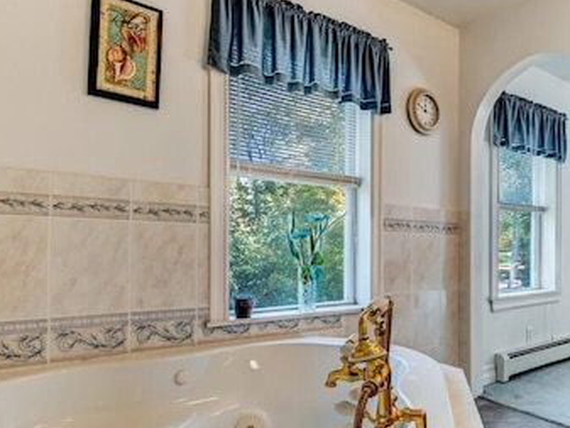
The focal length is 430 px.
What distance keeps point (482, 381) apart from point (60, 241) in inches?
101

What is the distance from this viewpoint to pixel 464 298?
104 inches

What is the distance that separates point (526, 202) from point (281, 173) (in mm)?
2380

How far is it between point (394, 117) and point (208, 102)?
43.2 inches

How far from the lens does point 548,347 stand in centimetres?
317

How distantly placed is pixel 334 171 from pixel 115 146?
106 cm

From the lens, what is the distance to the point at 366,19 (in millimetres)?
2462

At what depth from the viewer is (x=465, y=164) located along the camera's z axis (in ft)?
8.89

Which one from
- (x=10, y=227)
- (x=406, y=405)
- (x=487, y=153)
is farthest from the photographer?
(x=487, y=153)

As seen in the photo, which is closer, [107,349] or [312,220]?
[107,349]

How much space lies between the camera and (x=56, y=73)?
1.74 metres

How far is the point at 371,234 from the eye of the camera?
2.36 meters

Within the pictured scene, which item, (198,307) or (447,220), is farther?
(447,220)

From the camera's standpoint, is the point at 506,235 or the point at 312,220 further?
the point at 506,235

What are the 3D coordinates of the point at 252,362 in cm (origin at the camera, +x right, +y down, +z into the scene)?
(-11, 61, 176)

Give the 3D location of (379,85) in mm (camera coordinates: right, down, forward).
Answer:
(537, -694, 2371)

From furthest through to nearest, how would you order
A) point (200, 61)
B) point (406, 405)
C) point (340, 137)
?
point (340, 137), point (200, 61), point (406, 405)

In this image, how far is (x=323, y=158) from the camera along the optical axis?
236 cm

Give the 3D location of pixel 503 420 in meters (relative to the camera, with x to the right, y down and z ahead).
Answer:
(1.24, 1.17, 2.21)

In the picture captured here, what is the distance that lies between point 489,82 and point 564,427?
2066 millimetres

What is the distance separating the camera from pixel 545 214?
345cm

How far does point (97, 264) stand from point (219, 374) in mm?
609

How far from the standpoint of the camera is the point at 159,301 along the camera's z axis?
1.83 metres
